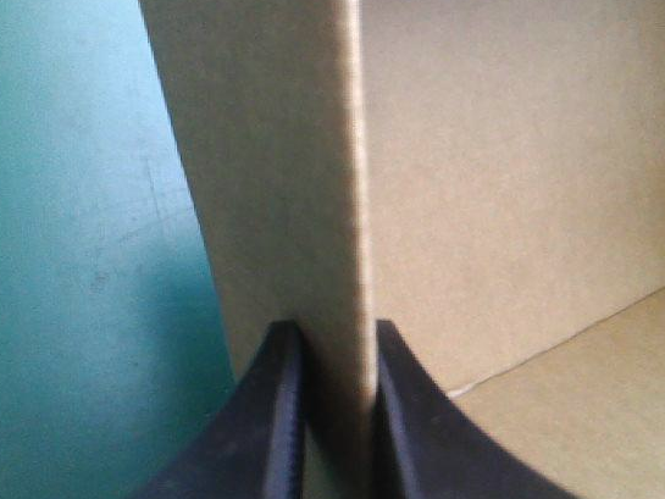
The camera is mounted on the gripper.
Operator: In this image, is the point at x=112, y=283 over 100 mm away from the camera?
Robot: yes
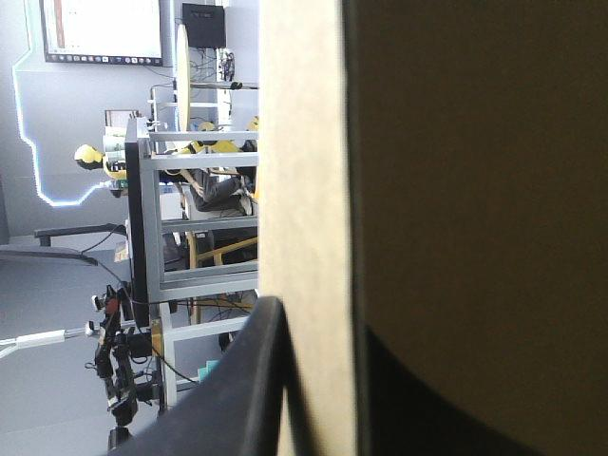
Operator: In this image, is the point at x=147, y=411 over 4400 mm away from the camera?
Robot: no
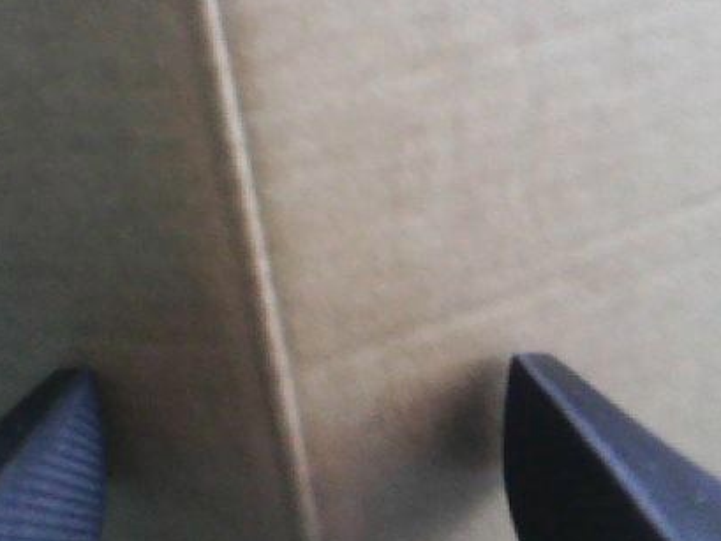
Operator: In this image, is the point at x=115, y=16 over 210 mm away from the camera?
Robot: no
